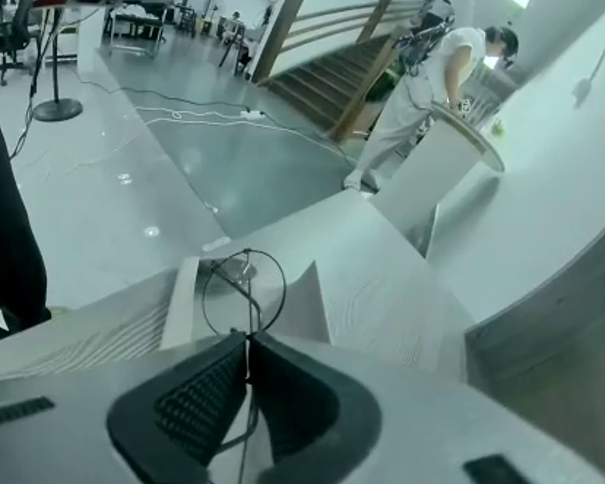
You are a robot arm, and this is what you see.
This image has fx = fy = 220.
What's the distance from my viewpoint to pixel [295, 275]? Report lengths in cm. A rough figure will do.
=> 22
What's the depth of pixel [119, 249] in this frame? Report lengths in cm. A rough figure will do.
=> 78
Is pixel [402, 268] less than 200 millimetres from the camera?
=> Nope.
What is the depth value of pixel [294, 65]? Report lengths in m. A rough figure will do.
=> 2.73
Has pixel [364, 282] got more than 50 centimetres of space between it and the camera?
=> Nope.
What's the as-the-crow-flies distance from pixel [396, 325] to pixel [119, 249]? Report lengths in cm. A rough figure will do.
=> 107
